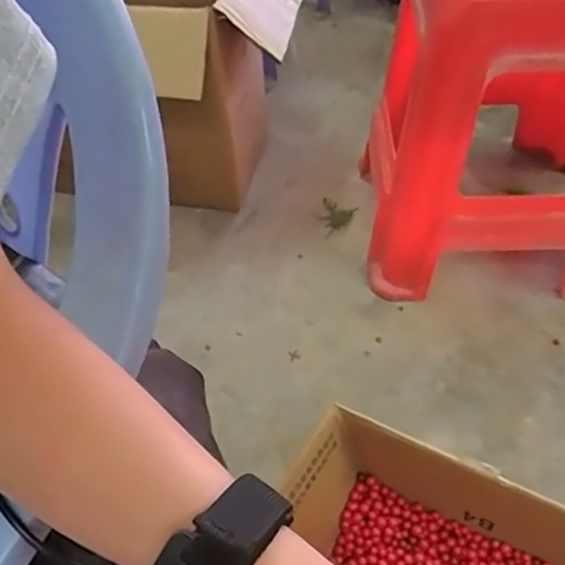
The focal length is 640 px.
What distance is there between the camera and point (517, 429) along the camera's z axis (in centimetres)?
92.1

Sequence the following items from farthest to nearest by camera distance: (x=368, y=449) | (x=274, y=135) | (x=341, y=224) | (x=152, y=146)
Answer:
(x=274, y=135) → (x=341, y=224) → (x=368, y=449) → (x=152, y=146)

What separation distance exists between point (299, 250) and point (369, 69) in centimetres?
68.3

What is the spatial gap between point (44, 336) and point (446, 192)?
799 millimetres

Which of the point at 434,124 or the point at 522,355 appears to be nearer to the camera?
the point at 434,124

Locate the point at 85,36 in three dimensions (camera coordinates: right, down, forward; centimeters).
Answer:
(-9.2, -11.4, 30.7)

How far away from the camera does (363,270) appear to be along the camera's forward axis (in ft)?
3.724

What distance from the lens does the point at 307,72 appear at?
1528mm

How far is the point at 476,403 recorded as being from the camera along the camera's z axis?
956 millimetres

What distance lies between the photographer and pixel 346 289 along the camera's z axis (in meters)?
1.102

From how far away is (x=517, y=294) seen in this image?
1.043 metres

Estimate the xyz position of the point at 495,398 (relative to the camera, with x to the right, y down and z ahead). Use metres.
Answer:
(0.324, 0.177, 0.953)

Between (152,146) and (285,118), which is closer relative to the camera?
(152,146)

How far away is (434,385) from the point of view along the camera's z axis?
0.984 metres

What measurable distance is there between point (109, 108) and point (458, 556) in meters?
0.391

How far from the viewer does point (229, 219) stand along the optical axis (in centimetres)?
122.8

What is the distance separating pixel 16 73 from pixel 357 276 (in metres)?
0.915

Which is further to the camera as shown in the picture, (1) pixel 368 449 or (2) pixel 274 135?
(2) pixel 274 135

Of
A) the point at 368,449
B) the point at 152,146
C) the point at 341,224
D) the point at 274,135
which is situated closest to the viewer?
the point at 152,146

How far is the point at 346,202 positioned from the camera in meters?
1.228

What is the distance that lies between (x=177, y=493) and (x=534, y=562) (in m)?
0.340

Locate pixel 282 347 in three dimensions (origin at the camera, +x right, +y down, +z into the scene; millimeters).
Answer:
(1, 108, 1033)

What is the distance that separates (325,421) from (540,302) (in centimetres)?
70.1
